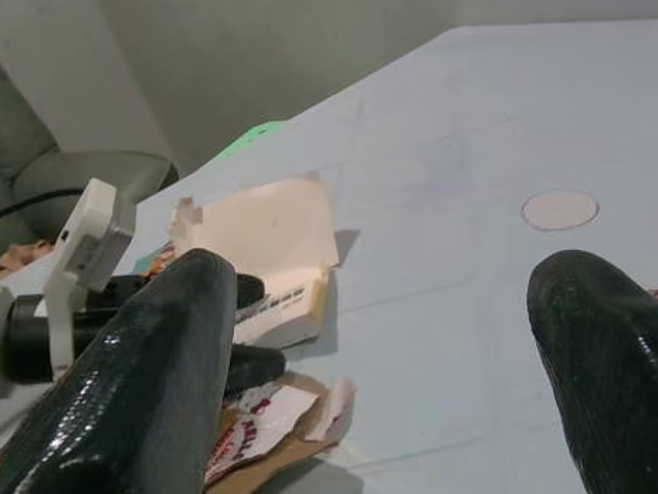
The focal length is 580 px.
[INFO] the point at 444,226 compared to the point at 81,430, nearer: point at 81,430
[INFO] depth of the point at 314,368 (m): 0.323
[INFO] deeper object, the point at 299,125 vs the point at 335,435: point at 299,125
[INFO] 3D dist the point at 299,125 to the point at 81,430 (m): 0.646
[INFO] the point at 470,207 → the point at 519,166 length (m): 0.062
[INFO] true distance the point at 314,368 to the point at 335,435 (m): 0.049
